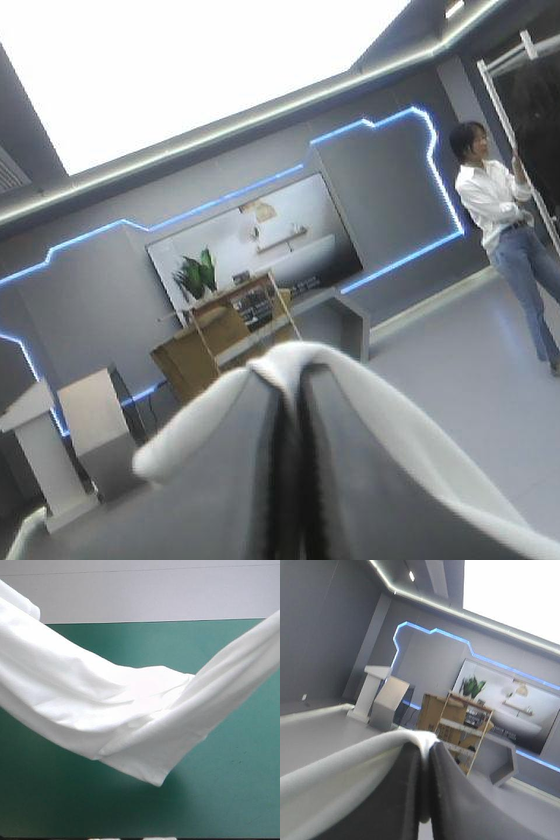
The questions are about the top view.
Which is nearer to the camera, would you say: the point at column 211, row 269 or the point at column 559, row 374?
the point at column 559, row 374

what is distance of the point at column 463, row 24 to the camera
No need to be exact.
6.1 m

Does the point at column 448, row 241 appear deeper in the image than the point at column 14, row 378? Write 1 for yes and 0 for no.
1

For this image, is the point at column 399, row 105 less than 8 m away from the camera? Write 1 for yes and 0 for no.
1

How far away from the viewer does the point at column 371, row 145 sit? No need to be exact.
6.4 m

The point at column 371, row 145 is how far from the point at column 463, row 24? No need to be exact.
1.6 m

